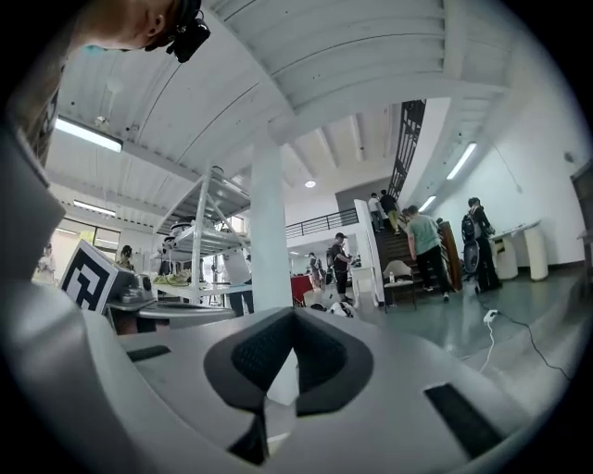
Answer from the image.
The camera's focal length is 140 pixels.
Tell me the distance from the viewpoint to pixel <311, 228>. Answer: 6.491 m
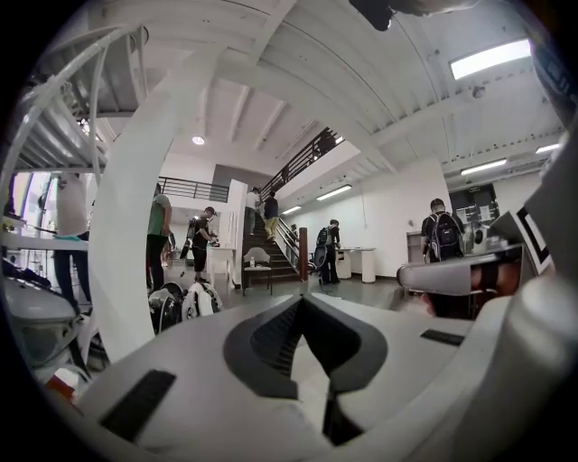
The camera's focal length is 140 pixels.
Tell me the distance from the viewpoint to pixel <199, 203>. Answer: 4.565 m
